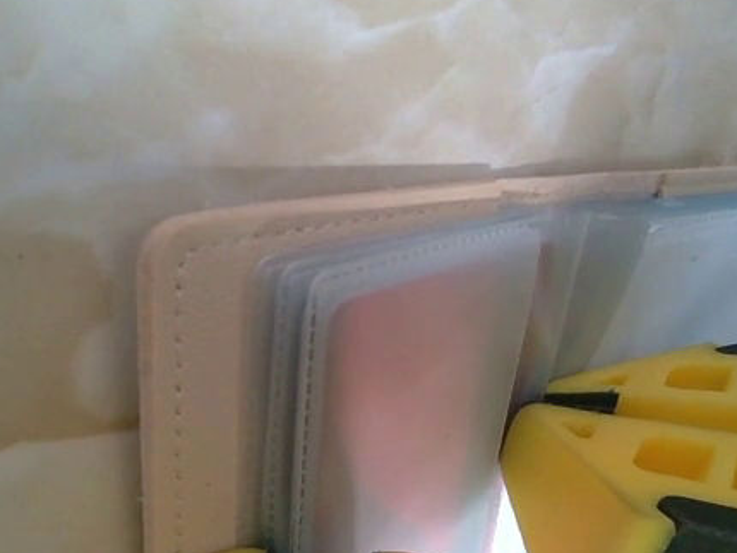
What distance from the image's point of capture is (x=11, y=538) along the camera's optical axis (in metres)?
0.069

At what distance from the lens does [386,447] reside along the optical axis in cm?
9.5

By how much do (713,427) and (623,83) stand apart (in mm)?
60

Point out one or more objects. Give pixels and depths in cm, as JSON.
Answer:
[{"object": "card holder", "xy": [194, 384], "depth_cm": 7.5}]

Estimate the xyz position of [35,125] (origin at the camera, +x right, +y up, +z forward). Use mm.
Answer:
(-31, 14, 61)

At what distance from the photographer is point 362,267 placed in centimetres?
8.2

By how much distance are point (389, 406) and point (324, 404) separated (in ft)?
0.043

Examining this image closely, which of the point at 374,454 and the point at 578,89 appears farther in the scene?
the point at 578,89

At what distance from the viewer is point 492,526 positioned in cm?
13.0

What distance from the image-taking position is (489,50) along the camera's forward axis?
0.098 meters

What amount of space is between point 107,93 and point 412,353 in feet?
0.168

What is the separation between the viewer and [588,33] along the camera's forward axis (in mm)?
112

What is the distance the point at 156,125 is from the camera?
6.9 cm

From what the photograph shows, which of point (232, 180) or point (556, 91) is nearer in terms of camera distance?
point (232, 180)

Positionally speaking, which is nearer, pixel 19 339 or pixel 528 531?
pixel 19 339

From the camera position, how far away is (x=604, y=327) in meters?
0.127

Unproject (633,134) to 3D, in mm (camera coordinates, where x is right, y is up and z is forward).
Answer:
(48, 26, 129)
